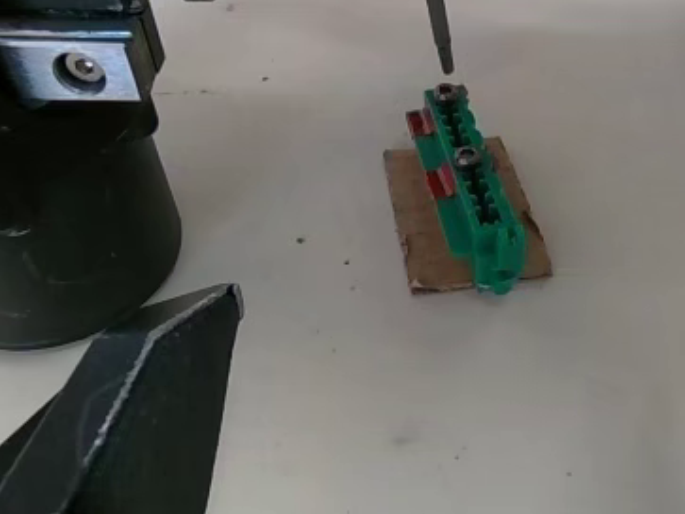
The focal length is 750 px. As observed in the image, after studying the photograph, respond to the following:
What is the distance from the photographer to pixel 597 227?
0.148 m

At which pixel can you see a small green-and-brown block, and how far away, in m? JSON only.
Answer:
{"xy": [468, 189], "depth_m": 0.139}

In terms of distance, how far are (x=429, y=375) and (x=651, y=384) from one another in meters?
0.039

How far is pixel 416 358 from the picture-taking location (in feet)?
0.434

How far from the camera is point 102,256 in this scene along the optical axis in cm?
13.1

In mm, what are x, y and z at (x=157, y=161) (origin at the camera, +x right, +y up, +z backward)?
(-33, 17, -142)

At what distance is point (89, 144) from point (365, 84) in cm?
8.7

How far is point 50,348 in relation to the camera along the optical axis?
0.465ft

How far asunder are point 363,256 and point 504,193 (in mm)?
32

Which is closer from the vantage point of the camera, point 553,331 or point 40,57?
point 40,57

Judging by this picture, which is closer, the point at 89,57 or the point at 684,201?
the point at 89,57

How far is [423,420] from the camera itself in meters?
0.124

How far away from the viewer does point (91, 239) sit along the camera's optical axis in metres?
0.127

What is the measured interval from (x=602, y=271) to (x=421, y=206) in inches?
1.51

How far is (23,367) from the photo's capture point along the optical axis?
140 millimetres

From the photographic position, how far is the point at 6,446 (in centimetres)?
6.8

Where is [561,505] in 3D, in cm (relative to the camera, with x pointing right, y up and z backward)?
(3.4, -3.8, -11.1)

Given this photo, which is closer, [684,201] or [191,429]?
[191,429]
